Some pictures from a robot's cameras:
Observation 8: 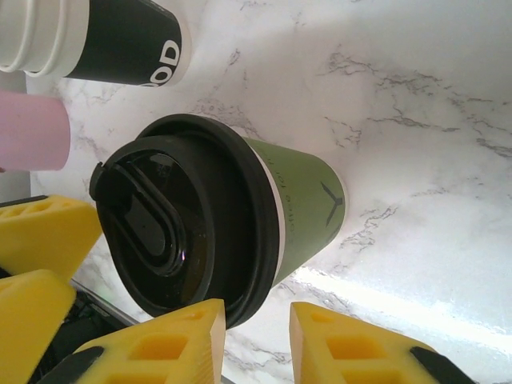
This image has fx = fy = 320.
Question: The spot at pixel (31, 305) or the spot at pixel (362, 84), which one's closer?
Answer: The spot at pixel (31, 305)

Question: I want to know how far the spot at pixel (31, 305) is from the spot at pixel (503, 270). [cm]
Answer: Roughly 20.0 cm

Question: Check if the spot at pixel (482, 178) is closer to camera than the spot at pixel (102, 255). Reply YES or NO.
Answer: YES

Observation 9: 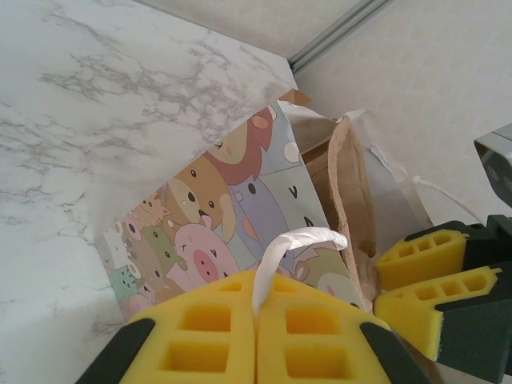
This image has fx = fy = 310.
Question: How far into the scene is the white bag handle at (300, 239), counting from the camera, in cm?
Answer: Roughly 8.4 cm

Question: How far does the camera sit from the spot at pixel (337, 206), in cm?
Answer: Roughly 13.4 cm

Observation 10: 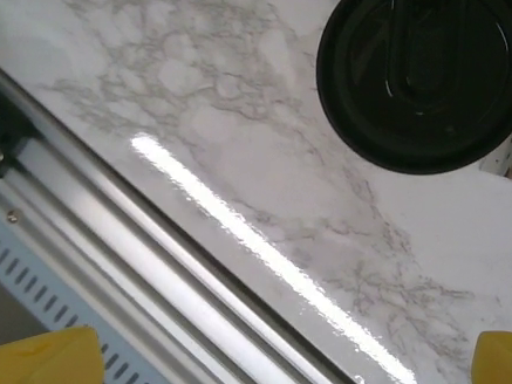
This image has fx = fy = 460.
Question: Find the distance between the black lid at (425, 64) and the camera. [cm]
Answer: Roughly 17.1 cm

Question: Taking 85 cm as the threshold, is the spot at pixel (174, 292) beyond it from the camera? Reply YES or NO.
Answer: NO

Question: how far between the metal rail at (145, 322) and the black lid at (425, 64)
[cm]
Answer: Roughly 27.8 cm

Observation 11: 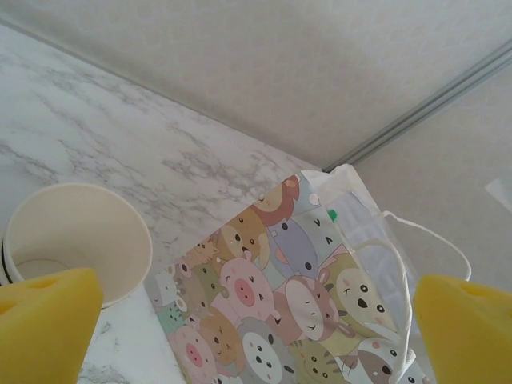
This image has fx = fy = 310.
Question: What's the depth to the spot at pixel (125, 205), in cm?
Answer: Roughly 23.5 cm

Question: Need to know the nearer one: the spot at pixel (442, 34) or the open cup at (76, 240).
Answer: The open cup at (76, 240)

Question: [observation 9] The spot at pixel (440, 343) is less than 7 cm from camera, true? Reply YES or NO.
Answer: NO

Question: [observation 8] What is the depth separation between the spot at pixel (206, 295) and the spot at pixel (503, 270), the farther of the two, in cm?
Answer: Roughly 5.2 cm

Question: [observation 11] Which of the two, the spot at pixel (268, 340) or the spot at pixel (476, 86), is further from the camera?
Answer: The spot at pixel (476, 86)

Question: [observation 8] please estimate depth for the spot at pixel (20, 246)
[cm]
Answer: Roughly 15.1 cm

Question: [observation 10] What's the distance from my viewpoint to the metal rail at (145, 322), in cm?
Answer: Roughly 35.5 cm

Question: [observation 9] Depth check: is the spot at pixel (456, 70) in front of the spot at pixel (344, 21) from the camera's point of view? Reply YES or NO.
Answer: YES

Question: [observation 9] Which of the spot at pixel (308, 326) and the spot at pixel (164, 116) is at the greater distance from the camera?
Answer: The spot at pixel (164, 116)

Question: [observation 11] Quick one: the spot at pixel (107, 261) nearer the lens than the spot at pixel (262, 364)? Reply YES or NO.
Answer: YES

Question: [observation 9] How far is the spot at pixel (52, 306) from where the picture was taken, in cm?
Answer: Roughly 27.6 cm

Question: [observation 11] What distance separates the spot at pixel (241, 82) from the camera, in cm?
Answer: Roughly 66.3 cm

